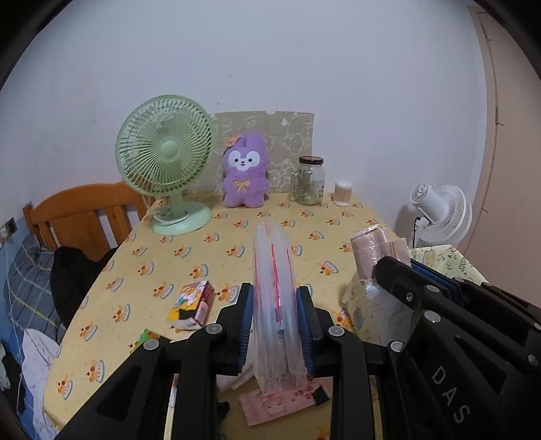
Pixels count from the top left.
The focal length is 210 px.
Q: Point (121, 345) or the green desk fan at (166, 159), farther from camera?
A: the green desk fan at (166, 159)
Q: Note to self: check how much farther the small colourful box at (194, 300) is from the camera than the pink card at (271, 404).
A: 3.8 inches
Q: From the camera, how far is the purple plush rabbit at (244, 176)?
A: 22.2 inches
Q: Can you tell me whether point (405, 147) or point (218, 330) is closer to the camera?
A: point (218, 330)
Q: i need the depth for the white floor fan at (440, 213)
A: 23.7 inches
